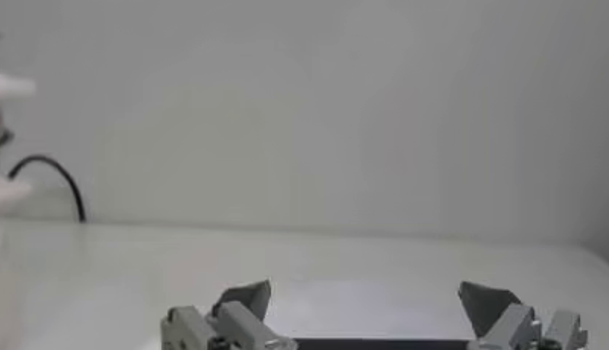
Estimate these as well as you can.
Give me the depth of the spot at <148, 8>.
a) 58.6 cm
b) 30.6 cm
a) 58.6 cm
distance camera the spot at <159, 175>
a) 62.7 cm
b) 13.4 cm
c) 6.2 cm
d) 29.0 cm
a) 62.7 cm
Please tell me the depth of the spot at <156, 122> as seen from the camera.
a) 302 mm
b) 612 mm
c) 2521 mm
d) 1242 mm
b) 612 mm
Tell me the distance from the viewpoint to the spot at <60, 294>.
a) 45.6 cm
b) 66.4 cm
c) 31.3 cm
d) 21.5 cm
a) 45.6 cm
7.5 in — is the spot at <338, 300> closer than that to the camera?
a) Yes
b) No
b) No
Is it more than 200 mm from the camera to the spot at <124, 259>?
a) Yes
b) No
a) Yes
